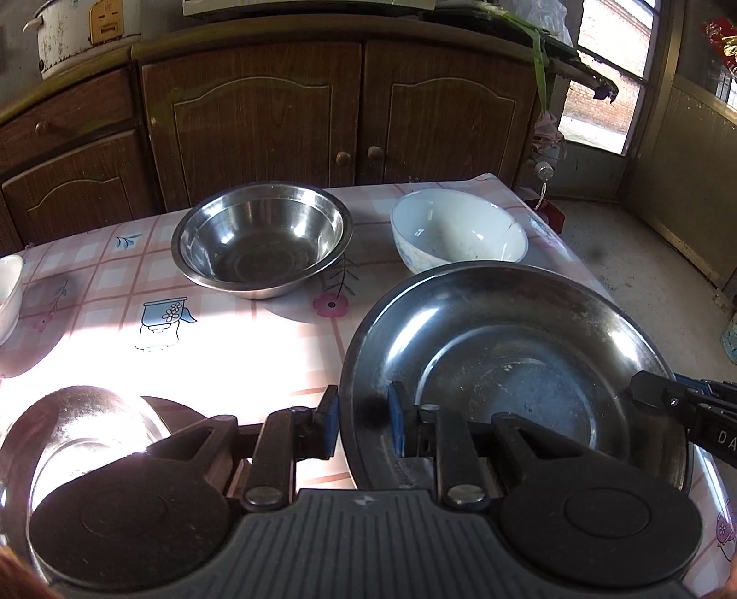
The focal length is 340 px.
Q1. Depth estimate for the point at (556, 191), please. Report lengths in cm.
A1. Estimated at 156.5 cm.

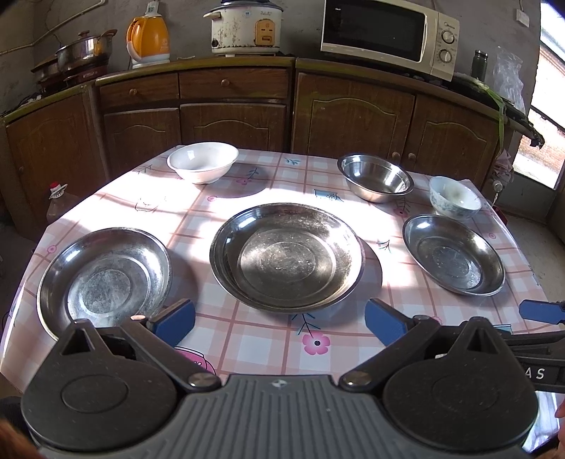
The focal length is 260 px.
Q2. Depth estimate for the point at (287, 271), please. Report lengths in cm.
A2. Estimated at 36.8 cm.

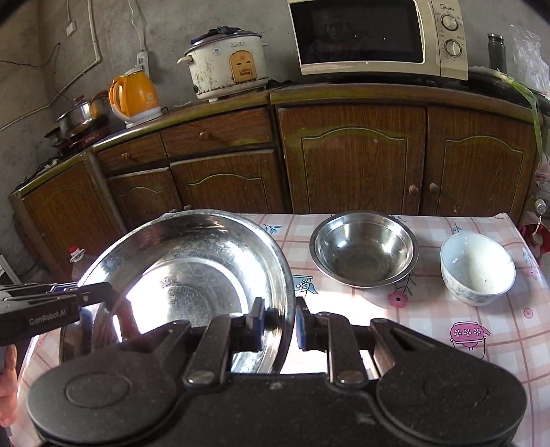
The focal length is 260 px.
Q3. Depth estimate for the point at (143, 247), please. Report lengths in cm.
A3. Estimated at 21.3 cm.

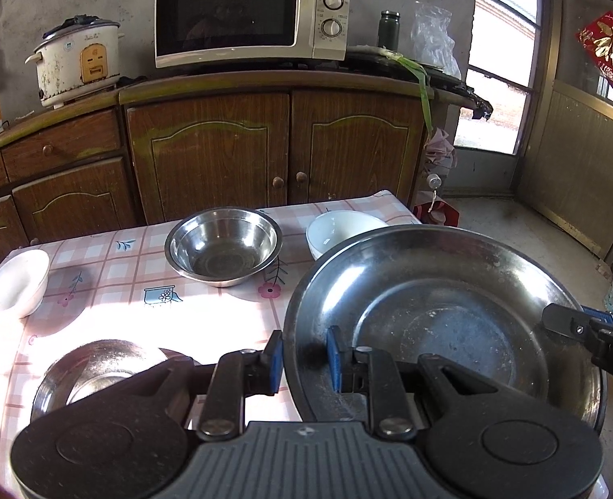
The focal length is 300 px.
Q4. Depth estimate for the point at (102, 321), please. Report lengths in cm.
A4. Estimated at 34.1 cm.

